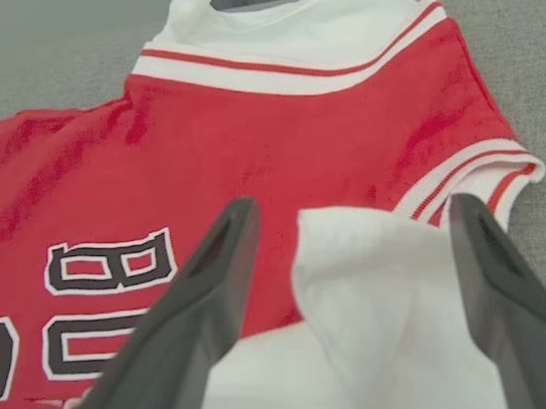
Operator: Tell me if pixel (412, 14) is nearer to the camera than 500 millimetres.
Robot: yes
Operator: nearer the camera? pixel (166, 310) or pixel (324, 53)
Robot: pixel (166, 310)
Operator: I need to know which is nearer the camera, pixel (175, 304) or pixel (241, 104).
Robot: pixel (175, 304)
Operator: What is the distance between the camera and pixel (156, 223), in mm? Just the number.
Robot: 226
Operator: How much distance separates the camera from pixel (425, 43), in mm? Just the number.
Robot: 199
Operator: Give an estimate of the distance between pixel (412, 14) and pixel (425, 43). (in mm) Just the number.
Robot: 22
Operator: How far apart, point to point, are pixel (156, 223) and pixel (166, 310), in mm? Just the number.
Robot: 149
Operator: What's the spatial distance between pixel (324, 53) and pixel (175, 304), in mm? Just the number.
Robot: 173
